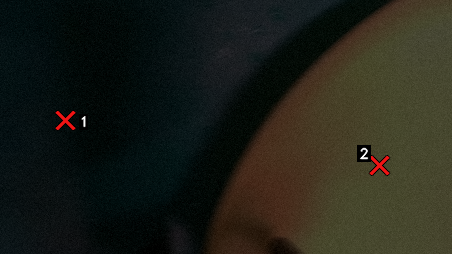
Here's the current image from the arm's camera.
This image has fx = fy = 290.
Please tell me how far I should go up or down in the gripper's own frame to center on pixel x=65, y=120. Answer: 1.7 inches up
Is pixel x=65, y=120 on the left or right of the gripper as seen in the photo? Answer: left
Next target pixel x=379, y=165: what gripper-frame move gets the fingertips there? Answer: 2.2 inches right / 0.9 inches up / 0.7 inches forward
